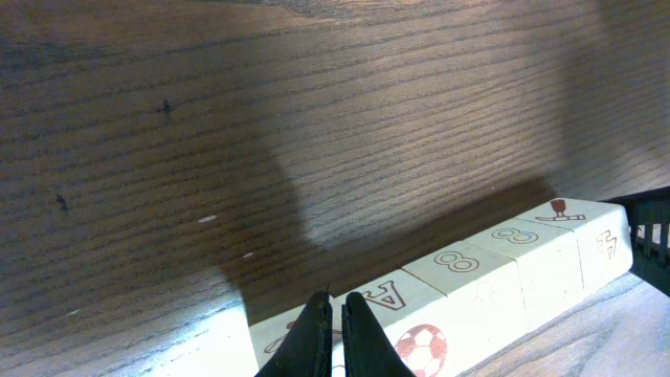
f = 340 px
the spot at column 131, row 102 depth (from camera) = 9.7 centimeters
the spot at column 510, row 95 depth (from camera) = 14.8 centimeters
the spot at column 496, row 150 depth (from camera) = 14.8 centimeters
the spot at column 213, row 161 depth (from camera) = 10.7 centimeters
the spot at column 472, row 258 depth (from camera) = 12.5 centimeters
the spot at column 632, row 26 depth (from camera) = 17.4 centimeters
